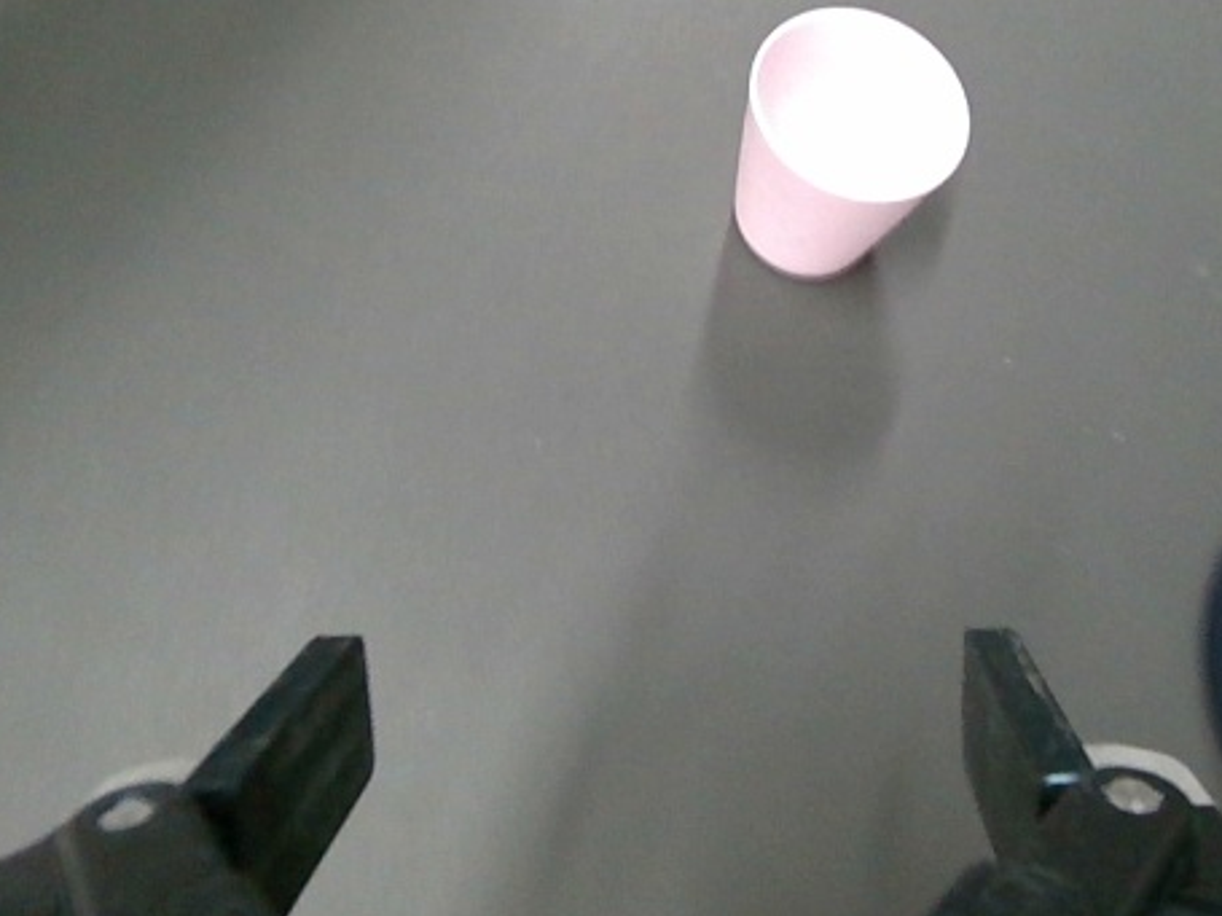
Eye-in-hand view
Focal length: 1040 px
Q: will need to grip the pink cup, how wide is it
Spell it out.
A: ninety-five millimetres
Q: Quick one: depth of the pink cup? Spell it out.
A: three hundred eighty millimetres
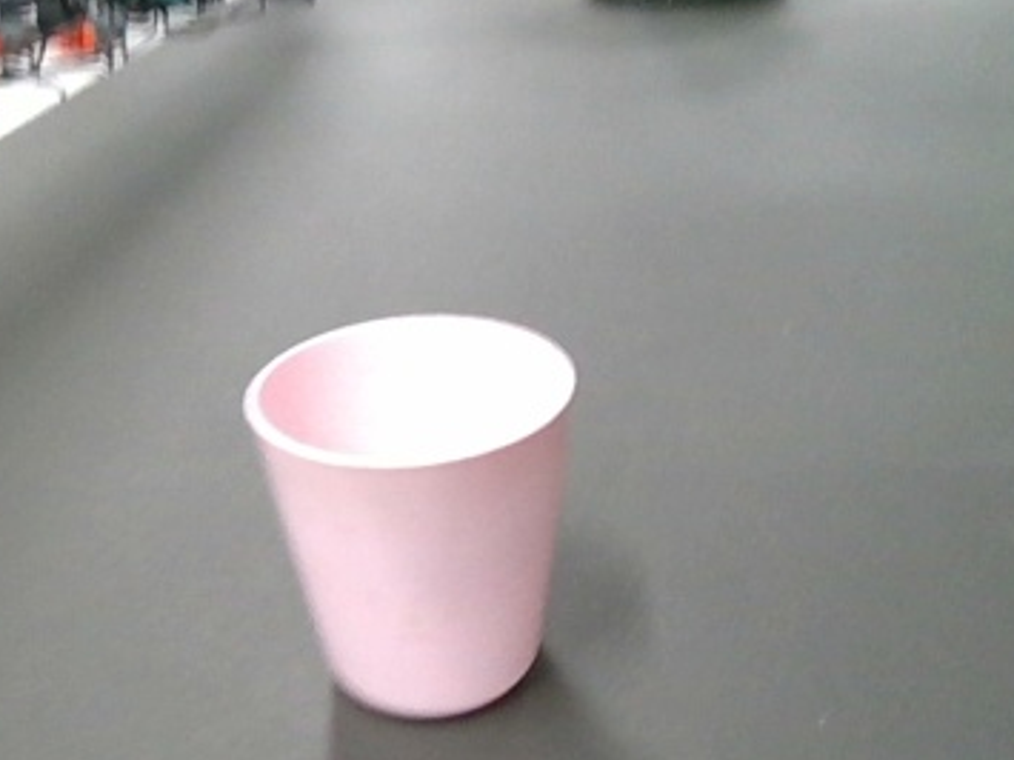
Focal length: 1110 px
Q: Quick one: depth of the pink cup? Spell it out.
A: two hundred ninety-five millimetres
